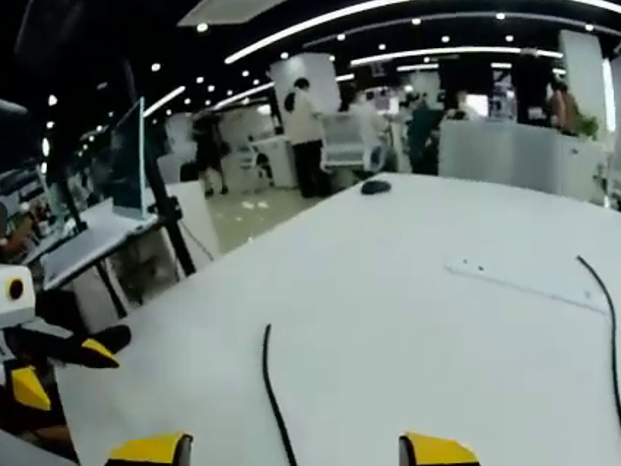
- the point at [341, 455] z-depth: 8.7 inches
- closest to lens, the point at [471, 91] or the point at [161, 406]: The point at [161, 406]
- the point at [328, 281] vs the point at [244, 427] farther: The point at [328, 281]
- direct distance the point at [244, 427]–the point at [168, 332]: 9.6 inches
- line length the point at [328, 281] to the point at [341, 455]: 12.2 inches
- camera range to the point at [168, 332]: 17.4 inches
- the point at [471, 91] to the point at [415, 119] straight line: 42.1 inches
